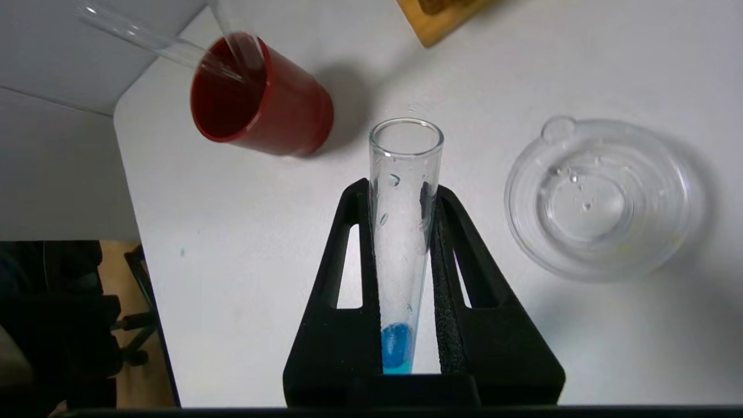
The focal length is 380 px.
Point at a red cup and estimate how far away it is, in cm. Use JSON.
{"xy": [280, 125], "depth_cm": 26.5}
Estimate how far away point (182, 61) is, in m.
0.444
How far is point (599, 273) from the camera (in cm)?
23.2
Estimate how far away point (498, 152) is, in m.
0.268
